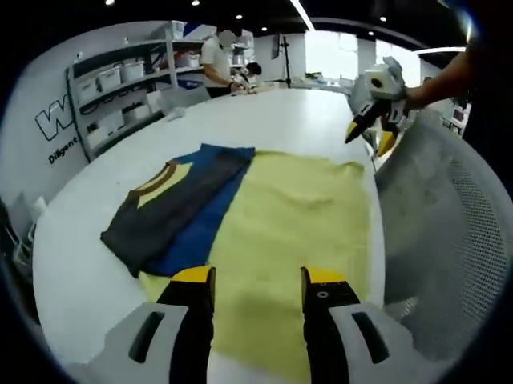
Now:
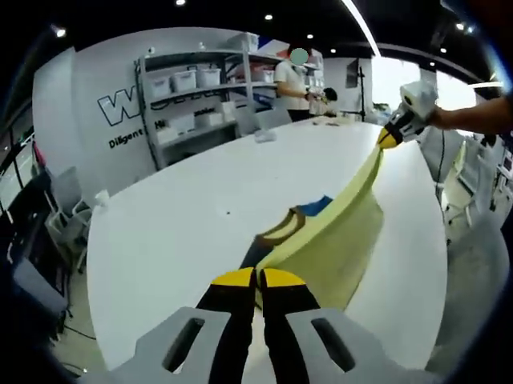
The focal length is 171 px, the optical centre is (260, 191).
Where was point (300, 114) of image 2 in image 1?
[221, 90]
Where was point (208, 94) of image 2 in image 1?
[134, 89]
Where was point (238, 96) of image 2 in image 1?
[164, 85]
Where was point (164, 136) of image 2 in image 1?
[95, 138]
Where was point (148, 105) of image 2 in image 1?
[77, 110]
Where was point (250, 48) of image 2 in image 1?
[175, 36]
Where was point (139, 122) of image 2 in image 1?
[73, 130]
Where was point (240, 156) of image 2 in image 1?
[147, 135]
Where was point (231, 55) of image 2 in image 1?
[156, 46]
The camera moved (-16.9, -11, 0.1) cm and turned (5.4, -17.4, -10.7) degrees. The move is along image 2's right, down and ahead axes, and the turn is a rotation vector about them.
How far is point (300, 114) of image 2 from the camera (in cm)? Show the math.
Match in image 1: (221, 90)
Lens distortion: too large to triangulate
Depth ~ 163.7 cm
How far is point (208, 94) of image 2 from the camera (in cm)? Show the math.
Match in image 1: (134, 89)
Lens distortion: too large to triangulate
Depth ~ 241.5 cm
